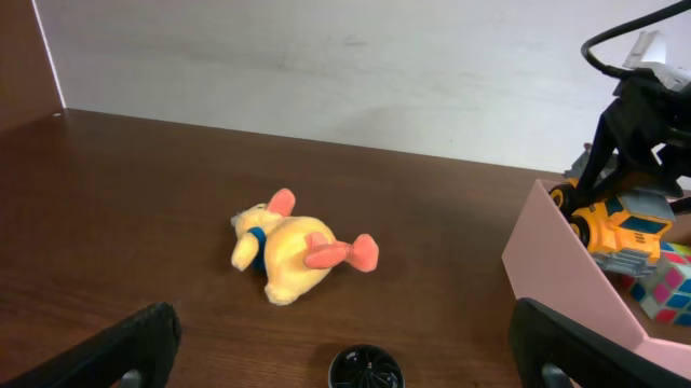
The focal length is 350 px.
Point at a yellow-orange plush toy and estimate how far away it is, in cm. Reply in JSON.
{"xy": [292, 247], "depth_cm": 29.8}
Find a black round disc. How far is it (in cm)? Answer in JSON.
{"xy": [363, 366], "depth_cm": 24.3}
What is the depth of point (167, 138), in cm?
57.5
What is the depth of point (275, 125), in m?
0.619
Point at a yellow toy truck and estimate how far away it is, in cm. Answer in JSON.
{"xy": [620, 226], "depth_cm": 27.2}
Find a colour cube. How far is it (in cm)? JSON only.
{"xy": [661, 290], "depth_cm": 32.7}
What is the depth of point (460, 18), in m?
0.507
